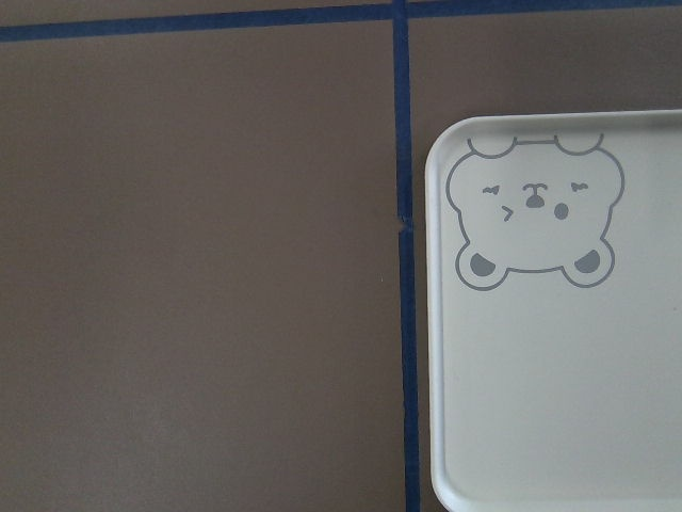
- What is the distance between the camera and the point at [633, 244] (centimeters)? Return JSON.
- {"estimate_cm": 32.1}
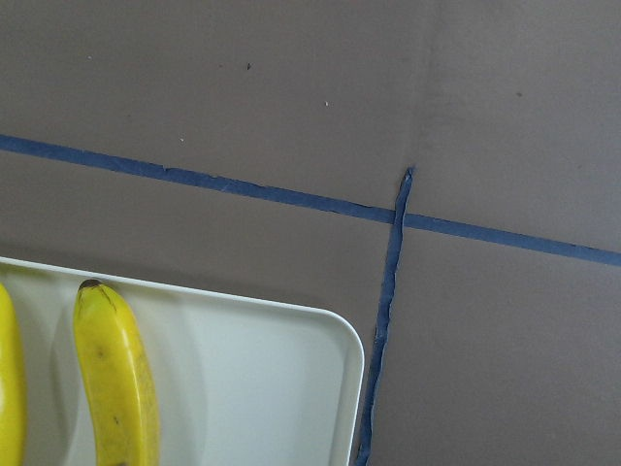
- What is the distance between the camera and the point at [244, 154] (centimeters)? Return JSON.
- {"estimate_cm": 31.5}
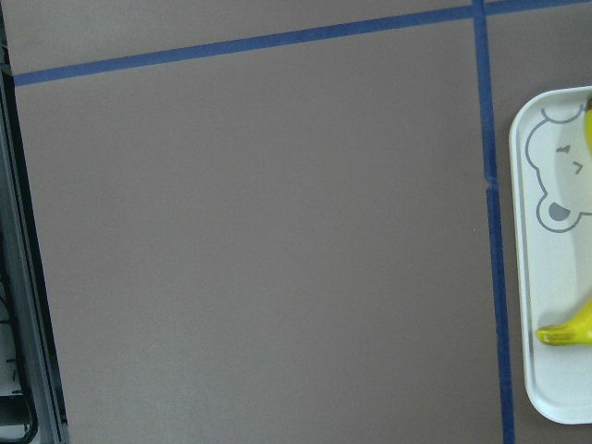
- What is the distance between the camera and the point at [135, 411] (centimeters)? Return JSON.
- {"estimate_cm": 38.9}
